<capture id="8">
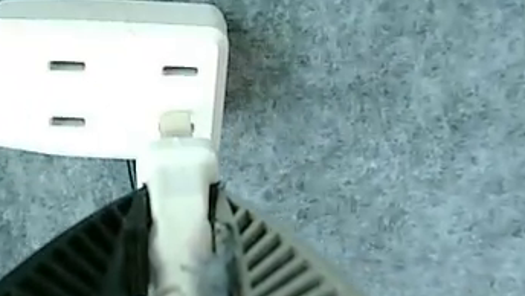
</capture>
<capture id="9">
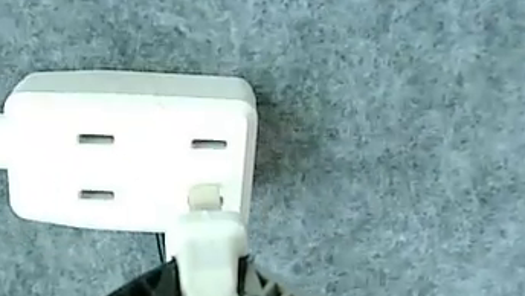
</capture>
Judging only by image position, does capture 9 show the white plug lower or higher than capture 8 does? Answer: Lower
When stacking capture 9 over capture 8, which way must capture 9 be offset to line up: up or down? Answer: Up
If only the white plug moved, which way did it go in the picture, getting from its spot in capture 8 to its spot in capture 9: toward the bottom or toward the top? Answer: Toward the bottom
